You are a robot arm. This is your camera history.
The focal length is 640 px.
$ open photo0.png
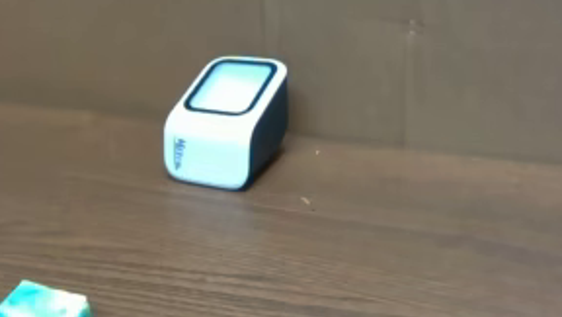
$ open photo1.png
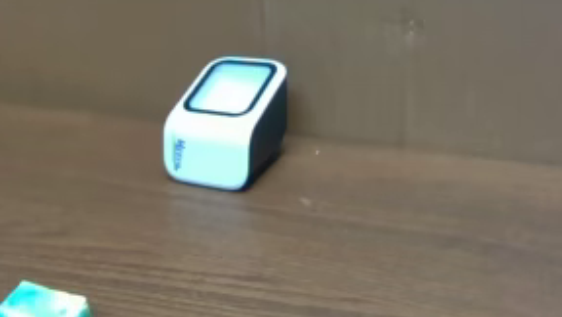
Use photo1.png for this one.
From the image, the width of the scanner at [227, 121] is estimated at 12 centimeters.
